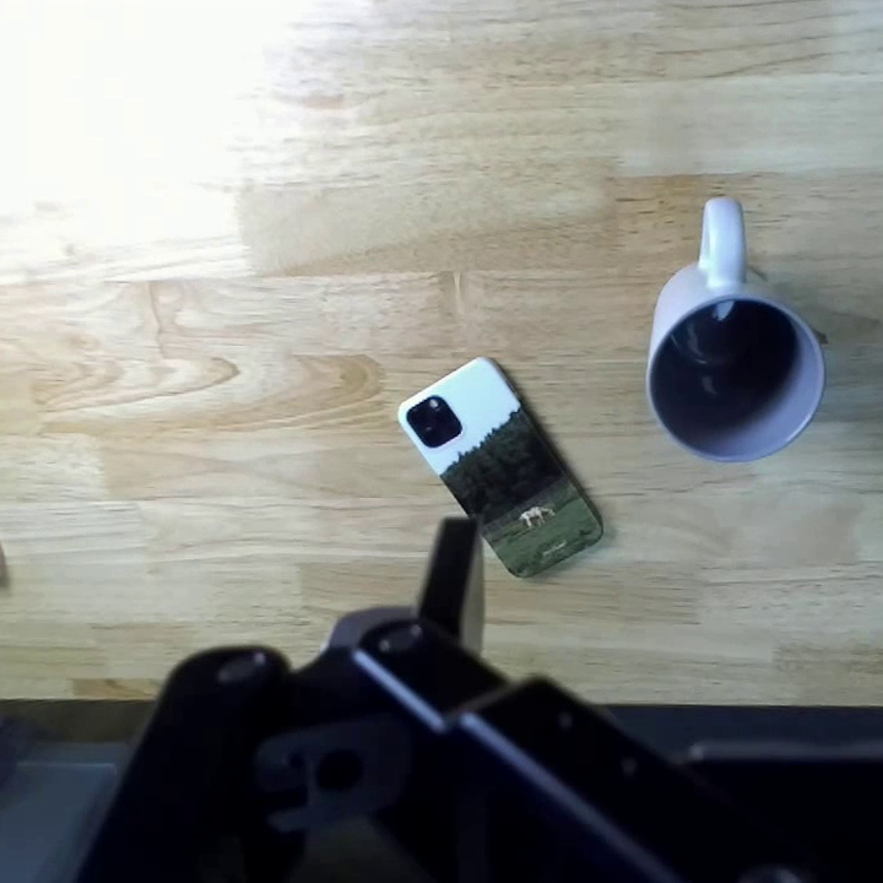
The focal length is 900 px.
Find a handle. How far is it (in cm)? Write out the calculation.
Position in the image: (721, 259)
Opposite edges: (719, 197), (723, 288)
Apparent size = √((723 - 719)² + (288 - 197)²) = 91 px
Actual size ≈ 4.3 cm
Distance = focal length × actual size / apparent size = 900 × 4.3 / 91 = 42.5 cm
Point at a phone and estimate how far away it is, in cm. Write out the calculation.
Position in the image: (471, 427)
Opposite edges: (439, 381), (560, 561)
Apparent size = √((560 - 439)² + (561 - 381)²) = 217 px
Actual size ≈ 14.7 cm
Distance = focal length × actual size / apparent size = 900 × 14.7 / 217 = 61.0 cm
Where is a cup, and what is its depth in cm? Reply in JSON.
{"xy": [732, 347], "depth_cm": 54.2}
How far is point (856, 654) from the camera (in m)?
0.635
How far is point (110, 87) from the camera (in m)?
0.519
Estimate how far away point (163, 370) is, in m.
0.586
